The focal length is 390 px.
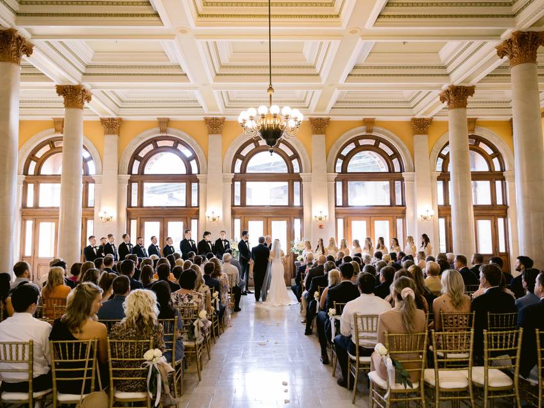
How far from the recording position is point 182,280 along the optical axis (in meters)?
5.32

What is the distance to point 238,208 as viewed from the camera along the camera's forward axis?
15.0m

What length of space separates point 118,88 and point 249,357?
360 inches

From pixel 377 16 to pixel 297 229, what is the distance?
8612mm

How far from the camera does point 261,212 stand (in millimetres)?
15007

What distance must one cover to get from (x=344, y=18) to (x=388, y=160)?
26.4ft

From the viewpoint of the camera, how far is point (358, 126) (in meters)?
15.1

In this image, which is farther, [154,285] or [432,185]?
[432,185]

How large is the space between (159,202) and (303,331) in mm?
9348

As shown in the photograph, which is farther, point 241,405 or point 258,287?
point 258,287

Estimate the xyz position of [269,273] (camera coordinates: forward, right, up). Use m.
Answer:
(10.96, -0.07, -1.93)

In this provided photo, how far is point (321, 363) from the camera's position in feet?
18.7

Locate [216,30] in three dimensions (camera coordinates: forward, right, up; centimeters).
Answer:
(852, -120, 377)

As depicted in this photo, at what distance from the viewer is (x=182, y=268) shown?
6.68 metres

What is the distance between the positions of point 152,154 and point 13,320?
485 inches

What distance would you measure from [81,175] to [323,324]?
8.41 meters

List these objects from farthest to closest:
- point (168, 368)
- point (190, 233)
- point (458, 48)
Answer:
1. point (190, 233)
2. point (458, 48)
3. point (168, 368)

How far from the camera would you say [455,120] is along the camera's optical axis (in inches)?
438

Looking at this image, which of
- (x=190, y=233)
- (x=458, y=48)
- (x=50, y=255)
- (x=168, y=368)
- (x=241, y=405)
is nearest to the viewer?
(x=168, y=368)

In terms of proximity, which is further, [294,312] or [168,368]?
[294,312]

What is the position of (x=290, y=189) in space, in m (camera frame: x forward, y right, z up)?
(15.17, 0.71, 0.58)

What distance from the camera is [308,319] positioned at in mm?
7348

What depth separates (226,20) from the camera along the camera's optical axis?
840cm
